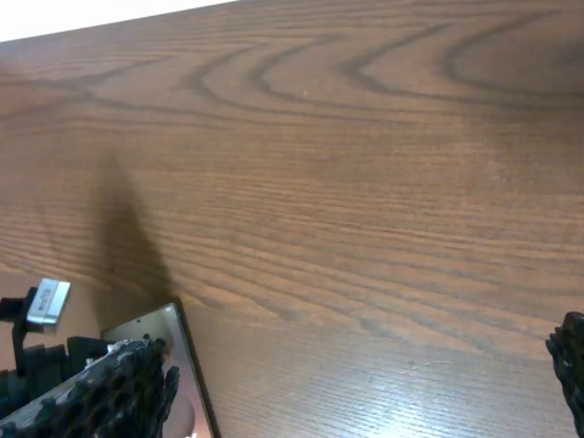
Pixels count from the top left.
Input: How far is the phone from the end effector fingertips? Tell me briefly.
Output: Looks like 0.348 m.
